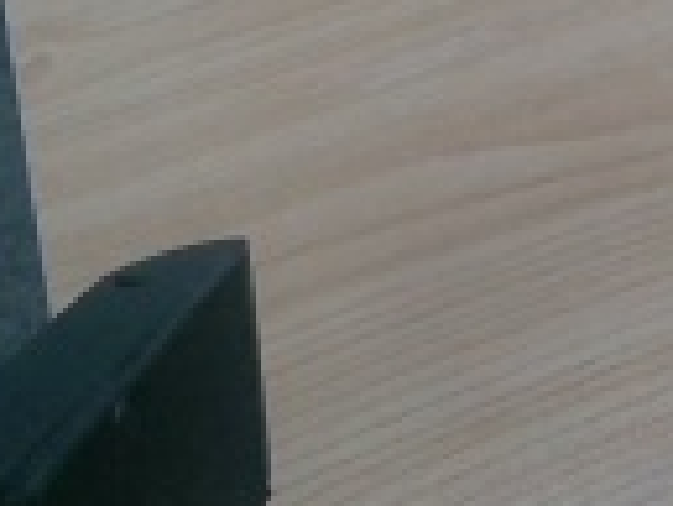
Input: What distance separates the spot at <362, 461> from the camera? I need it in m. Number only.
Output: 0.184
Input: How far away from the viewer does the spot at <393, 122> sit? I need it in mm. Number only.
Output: 225
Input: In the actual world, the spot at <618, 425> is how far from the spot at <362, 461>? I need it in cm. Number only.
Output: 4.1
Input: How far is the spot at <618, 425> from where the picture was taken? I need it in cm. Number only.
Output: 17.5
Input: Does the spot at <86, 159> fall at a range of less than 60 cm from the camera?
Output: yes
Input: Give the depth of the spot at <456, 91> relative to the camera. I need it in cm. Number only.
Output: 22.5
